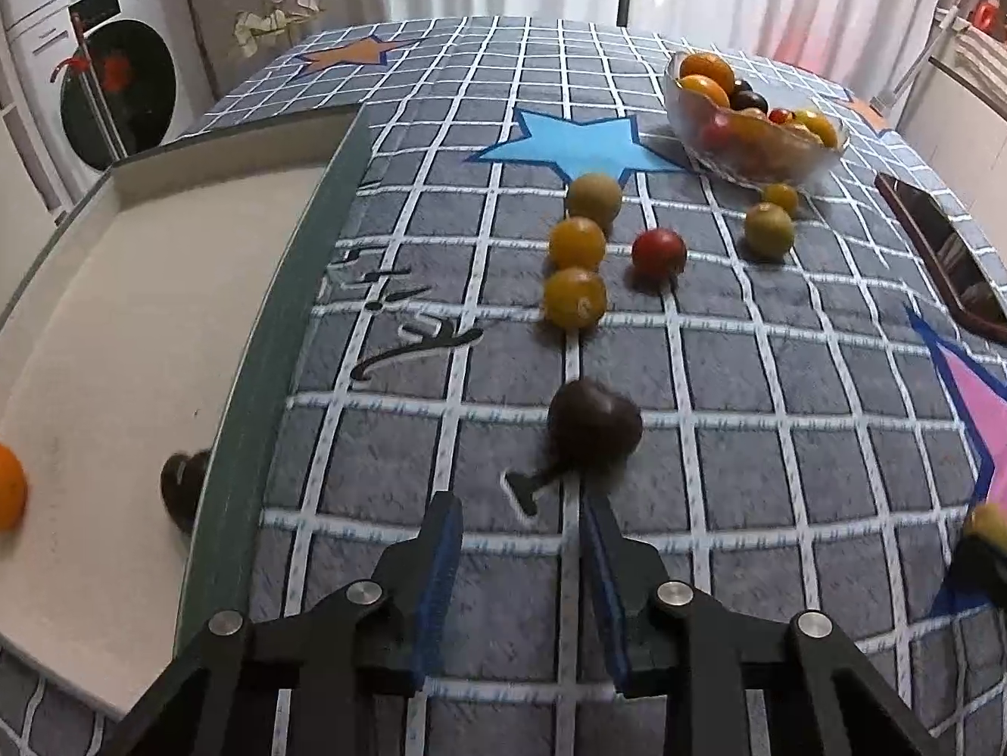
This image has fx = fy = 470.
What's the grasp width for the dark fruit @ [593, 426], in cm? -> Something like 3 cm.
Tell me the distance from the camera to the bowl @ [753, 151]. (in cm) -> The bowl @ [753, 151] sits about 21 cm away.
